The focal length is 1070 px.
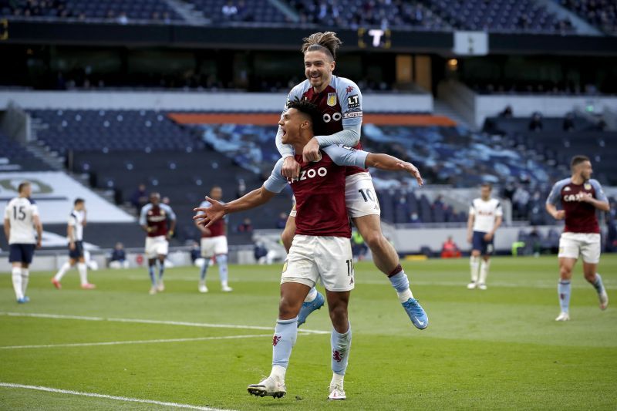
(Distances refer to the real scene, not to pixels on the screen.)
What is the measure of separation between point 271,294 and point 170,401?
48.4 ft

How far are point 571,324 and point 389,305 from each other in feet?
16.7

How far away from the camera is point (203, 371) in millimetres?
11492

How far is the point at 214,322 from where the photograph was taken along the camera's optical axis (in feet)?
58.0

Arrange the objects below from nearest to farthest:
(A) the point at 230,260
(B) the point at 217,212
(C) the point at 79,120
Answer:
(B) the point at 217,212
(A) the point at 230,260
(C) the point at 79,120

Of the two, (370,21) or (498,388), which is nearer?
(498,388)

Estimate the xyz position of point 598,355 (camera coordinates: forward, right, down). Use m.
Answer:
(12.38, 3.36, 1.73)

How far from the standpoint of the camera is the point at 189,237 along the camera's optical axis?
41281mm

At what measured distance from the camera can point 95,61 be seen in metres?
57.8

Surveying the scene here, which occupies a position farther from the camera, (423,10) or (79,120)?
(423,10)

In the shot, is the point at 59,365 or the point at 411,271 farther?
the point at 411,271

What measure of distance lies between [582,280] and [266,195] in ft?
62.3

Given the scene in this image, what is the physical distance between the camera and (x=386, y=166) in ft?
28.9

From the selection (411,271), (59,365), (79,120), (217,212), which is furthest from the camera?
(79,120)

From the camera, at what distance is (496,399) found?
9.30m

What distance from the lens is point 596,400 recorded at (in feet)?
29.9

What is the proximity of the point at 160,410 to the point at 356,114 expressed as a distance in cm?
303

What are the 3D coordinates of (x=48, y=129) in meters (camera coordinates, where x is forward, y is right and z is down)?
(49.81, -12.08, -3.52)

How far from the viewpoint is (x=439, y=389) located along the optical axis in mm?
9914

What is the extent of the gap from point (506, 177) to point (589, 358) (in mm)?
41253

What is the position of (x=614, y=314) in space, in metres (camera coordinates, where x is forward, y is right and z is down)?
(17.55, 5.01, 1.78)

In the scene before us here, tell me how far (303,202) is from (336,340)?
128cm

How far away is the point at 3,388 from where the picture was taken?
407 inches
